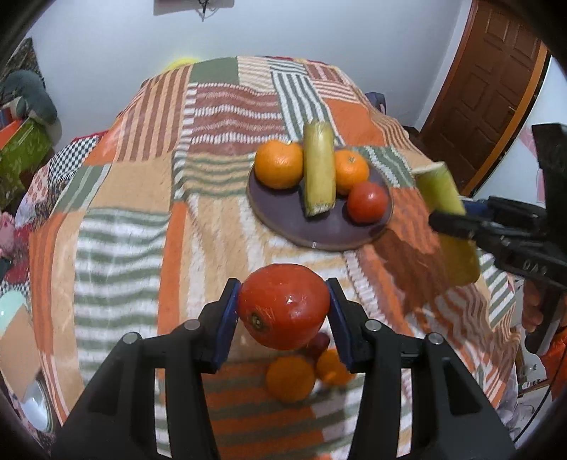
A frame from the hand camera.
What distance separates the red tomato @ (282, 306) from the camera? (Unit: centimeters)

Somewhere near 8.9 centimeters.

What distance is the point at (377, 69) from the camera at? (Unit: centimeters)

Close to 118.4 centimeters.

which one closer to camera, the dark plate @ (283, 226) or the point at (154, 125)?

The dark plate @ (283, 226).

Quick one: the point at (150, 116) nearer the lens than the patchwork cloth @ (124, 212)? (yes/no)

No

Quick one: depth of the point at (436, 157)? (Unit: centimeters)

Roughly 169.3 centimeters from the viewpoint.

